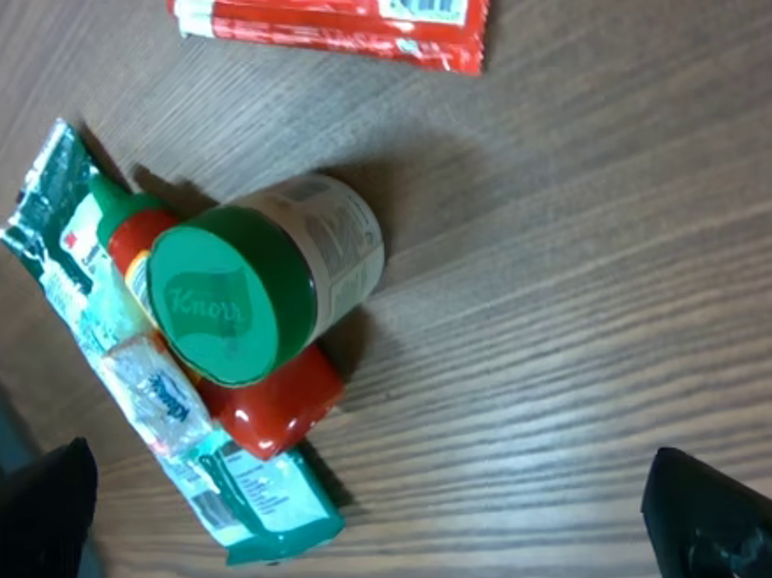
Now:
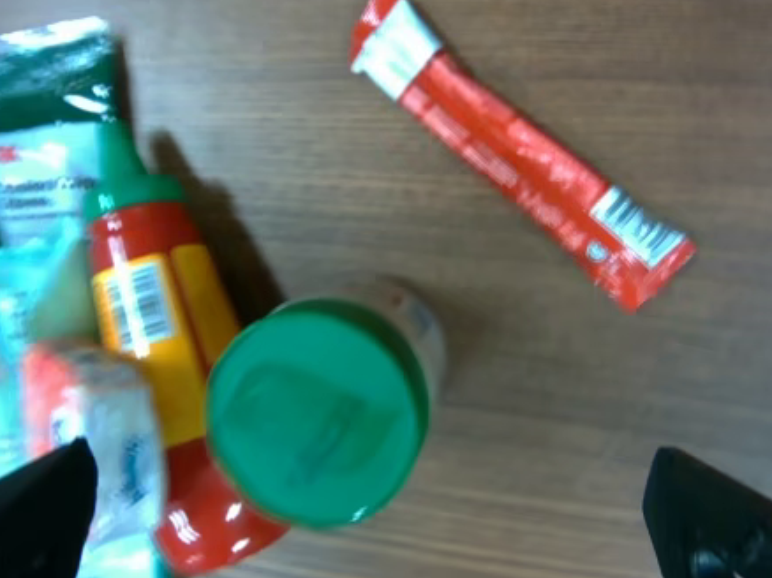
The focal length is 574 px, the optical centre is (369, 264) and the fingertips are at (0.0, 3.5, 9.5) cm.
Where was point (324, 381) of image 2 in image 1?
[196, 273]
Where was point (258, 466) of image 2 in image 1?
[208, 355]
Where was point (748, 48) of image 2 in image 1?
out of view
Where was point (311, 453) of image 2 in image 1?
[224, 328]
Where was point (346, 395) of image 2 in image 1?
[212, 276]
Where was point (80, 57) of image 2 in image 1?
[64, 152]
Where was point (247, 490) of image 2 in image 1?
[215, 376]
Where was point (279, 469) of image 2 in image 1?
[218, 350]
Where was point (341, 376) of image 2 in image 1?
[202, 264]
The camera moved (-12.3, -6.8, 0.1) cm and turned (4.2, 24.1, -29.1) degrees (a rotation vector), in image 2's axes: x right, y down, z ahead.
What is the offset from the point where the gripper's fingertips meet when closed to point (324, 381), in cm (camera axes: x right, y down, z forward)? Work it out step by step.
In image 1: (196, 273)
Lens distortion: small
With the camera's turn undone = (196, 273) rotated by (-4.2, -24.1, 29.1) degrees = (-102, 143)
Shift in x = -102 - 324 = -426 px
Pixels from centre = -102 - 369 = -471 px
Depth = (focal length × move right - pixels from centre × move ahead) / shift = (574 × (-12.3) - (-471) × 0.1) / (-426) = (-7060.2 - (-47.1)) / (-426) = -7013.1 / (-426) = 16.5 cm
Right of the camera = (x - centre x) × depth / focal length = (324 - 369) × 16.5 / 574 = -1.3 cm
Down from the camera = (y - centre y) × depth / focal length = (381 - 264) × 16.5 / 574 = 3.4 cm
Offset = (right, down, depth) - fingertips = (-1.3, 3.4, 16.5) - (0.0, 3.5, 9.5) = (-1.3, -0.1, 7.0) cm
Between the fingers? no
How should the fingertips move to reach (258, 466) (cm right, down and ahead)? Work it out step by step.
In image 1: (208, 355)
Lens distortion: small
With the camera's turn undone = (208, 355) rotated by (-4.2, -24.1, 29.1) degrees = (-148, 240)
Shift in x = -148 - 258 = -406 px
Pixels from centre = -148 - 369 = -517 px
Depth = (focal length × move right - pixels from centre × move ahead) / shift = (574 × (-12.3) - (-517) × 0.1) / (-406) = (-7060.2 - (-51.7)) / (-406) = -7008.5 / (-406) = 17.3 cm
Right of the camera = (x - centre x) × depth / focal length = (258 - 369) × 17.3 / 574 = -3.3 cm
Down from the camera = (y - centre y) × depth / focal length = (466 - 264) × 17.3 / 574 = 6.1 cm
Offset = (right, down, depth) - fingertips = (-3.3, 6.1, 17.3) - (0.0, 3.5, 9.5) = (-3.3, 2.6, 7.8) cm
Between the fingers? no
